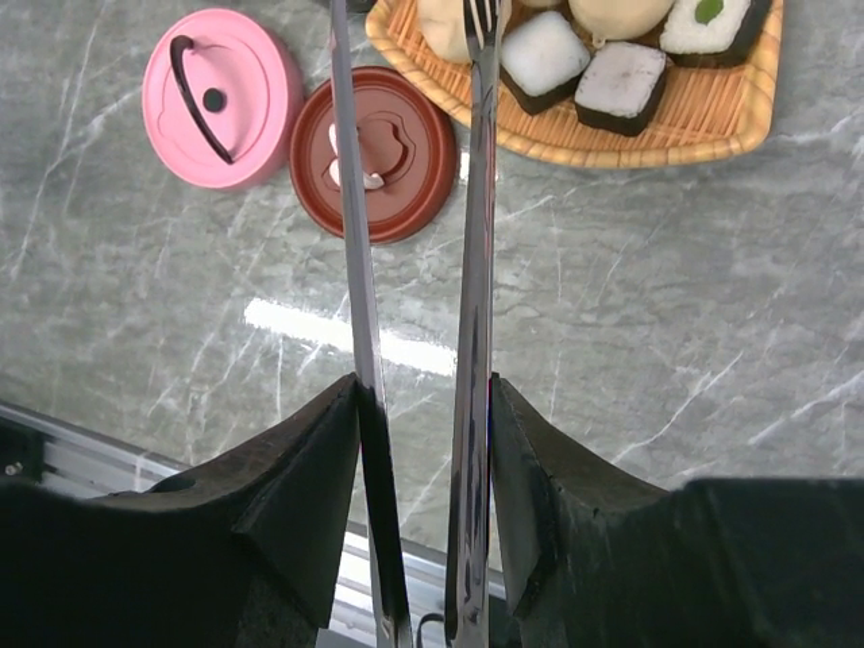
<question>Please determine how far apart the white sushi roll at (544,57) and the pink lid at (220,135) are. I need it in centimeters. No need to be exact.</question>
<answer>23 centimeters.</answer>
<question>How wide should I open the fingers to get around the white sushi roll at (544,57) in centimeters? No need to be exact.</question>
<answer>5 centimeters.</answer>
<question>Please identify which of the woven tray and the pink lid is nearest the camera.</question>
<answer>The woven tray.</answer>
